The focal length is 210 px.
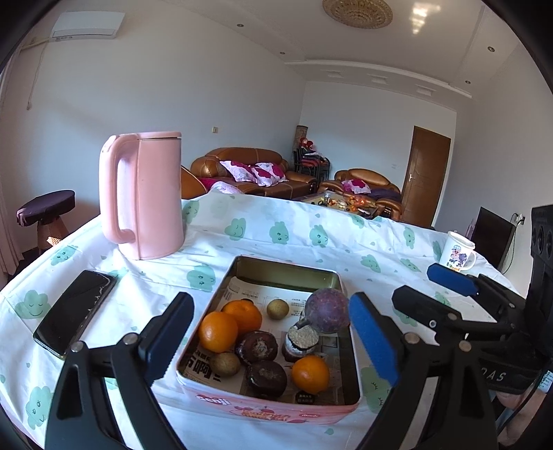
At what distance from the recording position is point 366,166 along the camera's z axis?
3.933 metres

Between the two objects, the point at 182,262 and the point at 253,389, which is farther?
the point at 182,262

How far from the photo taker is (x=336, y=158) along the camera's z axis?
4.235m

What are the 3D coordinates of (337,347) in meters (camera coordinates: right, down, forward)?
(0.078, 0.129, 0.215)

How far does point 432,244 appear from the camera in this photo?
0.501 meters

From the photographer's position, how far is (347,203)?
2250 millimetres

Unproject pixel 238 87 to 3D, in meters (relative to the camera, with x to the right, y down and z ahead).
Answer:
(-0.495, -2.321, 2.655)

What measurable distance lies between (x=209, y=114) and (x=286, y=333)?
300.4 cm

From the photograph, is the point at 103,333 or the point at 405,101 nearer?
the point at 103,333

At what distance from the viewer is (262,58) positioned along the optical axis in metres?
2.727

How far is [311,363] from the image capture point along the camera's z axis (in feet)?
0.534

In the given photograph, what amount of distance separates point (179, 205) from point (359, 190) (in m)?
3.506

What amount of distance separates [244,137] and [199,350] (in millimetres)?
3513

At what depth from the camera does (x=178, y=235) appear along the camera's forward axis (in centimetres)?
37.5

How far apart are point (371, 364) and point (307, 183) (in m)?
3.507

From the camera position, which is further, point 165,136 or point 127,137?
point 165,136

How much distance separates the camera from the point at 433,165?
3.182 metres

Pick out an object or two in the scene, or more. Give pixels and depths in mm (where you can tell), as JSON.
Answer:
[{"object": "large purple round fruit", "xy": [327, 310], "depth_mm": 184}, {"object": "white mug", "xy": [458, 251]}, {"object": "pink tin box", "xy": [263, 410], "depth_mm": 119}, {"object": "black phone", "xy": [74, 313]}, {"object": "pink kettle", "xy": [145, 194], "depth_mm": 286}, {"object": "kiwi-like fruit", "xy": [224, 363], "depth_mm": 159}]
